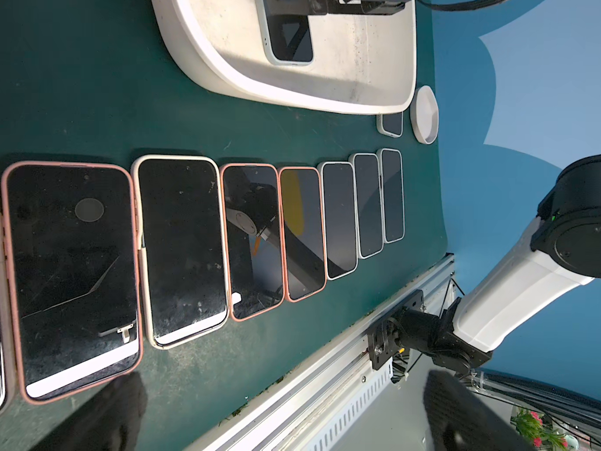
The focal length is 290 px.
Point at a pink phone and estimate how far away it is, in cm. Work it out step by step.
Position in the image: (257, 291)
Opposite edges: (249, 163), (259, 314)
Size in the image = sqrt((259 - 249)^2 + (314 - 163)^2) = 151 px
Physical size: about 15.0 cm
Distance from the camera = focal length * physical size / size in the image = 290 * 15.0 / 151 = 28.8 cm
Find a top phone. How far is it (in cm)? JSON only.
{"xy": [286, 35], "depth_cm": 33.3}
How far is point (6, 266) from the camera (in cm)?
18.2
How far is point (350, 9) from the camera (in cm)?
24.8
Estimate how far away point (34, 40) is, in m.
0.194
